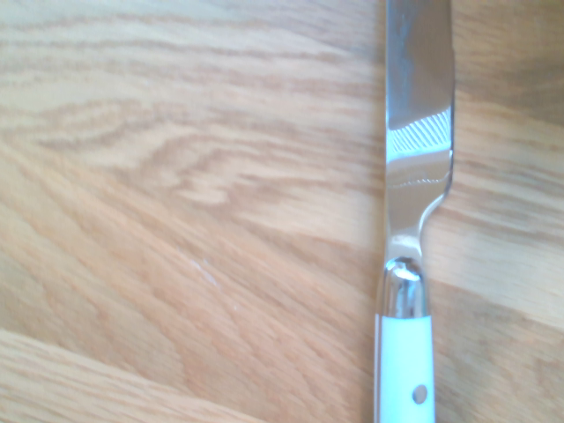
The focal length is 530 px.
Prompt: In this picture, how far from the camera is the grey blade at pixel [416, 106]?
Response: 14.9 cm

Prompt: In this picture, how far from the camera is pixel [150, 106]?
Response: 15.4 cm

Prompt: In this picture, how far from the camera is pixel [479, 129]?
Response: 15.2 cm

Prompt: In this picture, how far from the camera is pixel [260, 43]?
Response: 15.1 cm

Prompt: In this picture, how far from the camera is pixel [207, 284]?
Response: 15.9 cm

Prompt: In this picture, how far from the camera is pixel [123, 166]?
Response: 15.6 cm

